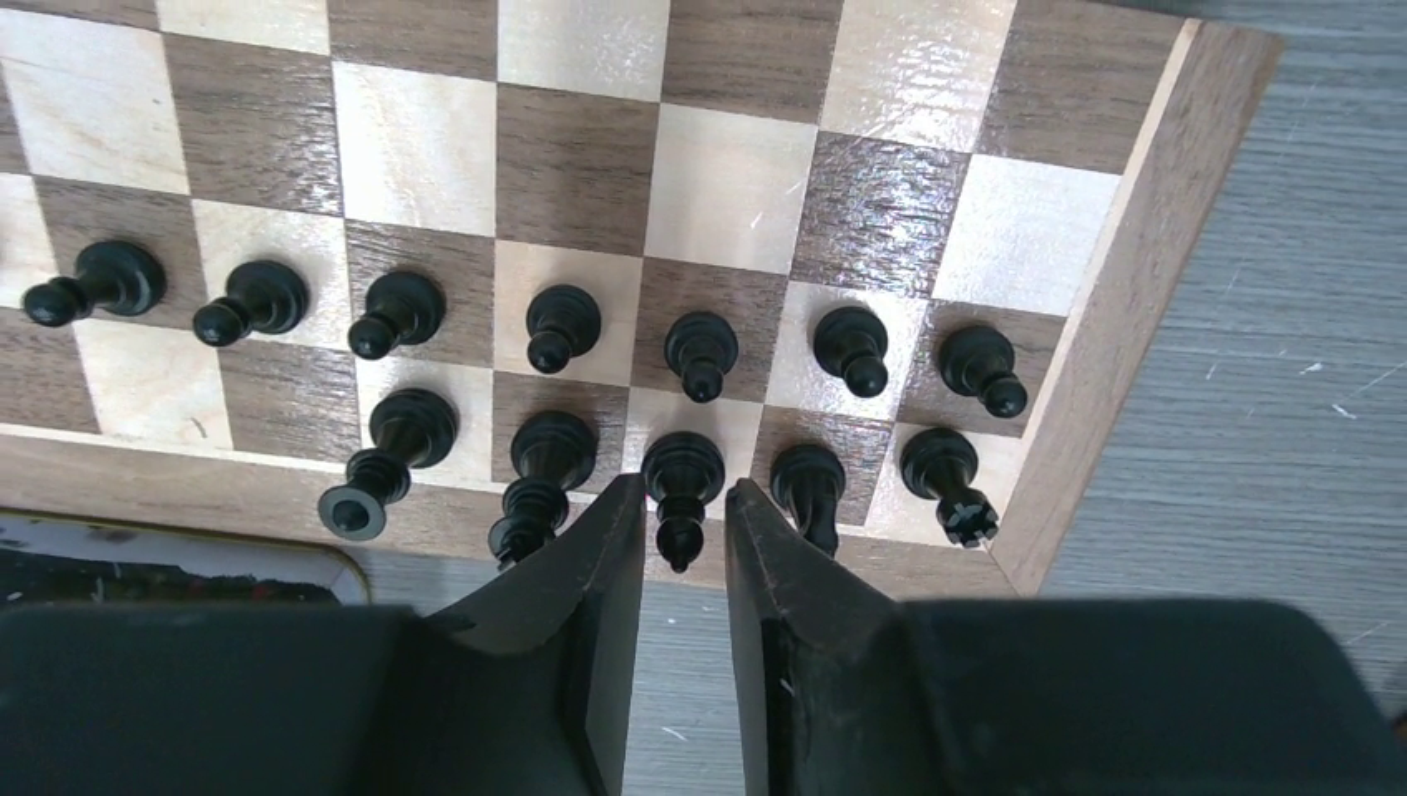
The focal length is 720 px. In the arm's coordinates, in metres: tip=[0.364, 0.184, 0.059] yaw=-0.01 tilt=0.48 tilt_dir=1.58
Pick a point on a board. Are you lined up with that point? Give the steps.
Board: at (764, 161)
Going straight down, the gripper lands at: (680, 493)
Gap right in the image ≈ 0.016 m
Gap up in the image ≈ 0.065 m
Image right, in the arm's axes = (cos(yaw), sin(yaw)) = (cos(-0.01), sin(-0.01)) = (1.000, -0.010)
Image up, in the arm's axes = (-sin(yaw), cos(yaw)) = (0.010, 1.000)
Move = gap right × image right + gap up × image up = 0.016 × (1.000, -0.010) + 0.065 × (0.010, 1.000) = (0.017, 0.065) m
Target = tip + move = (0.364, 0.184) + (0.017, 0.065) = (0.381, 0.249) m
Distance to move = √(0.017² + 0.065²) = 0.067 m
Lined up (within 0.02 m)? 0.067 ≥ 0.02, so no
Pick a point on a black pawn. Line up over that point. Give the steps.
Black pawn: at (115, 282)
Going straight down, the gripper lands at: (680, 493)
Gap right in the image ≈ -0.113 m
Gap up in the image ≈ 0.043 m
Image right, in the arm's axes = (cos(yaw), sin(yaw)) = (cos(-0.01), sin(-0.01)) = (1.000, -0.010)
Image up, in the arm's axes = (-sin(yaw), cos(yaw)) = (0.010, 1.000)
Move = gap right × image right + gap up × image up = -0.113 × (1.000, -0.010) + 0.043 × (0.010, 1.000) = (-0.113, 0.044) m
Target = tip + move = (0.364, 0.184) + (-0.113, 0.044) = (0.251, 0.228) m
Distance to move = √((-0.113)² + 0.044²) = 0.121 m
Lined up before the move (within 0.02 m)? 0.121 ≥ 0.02, so no
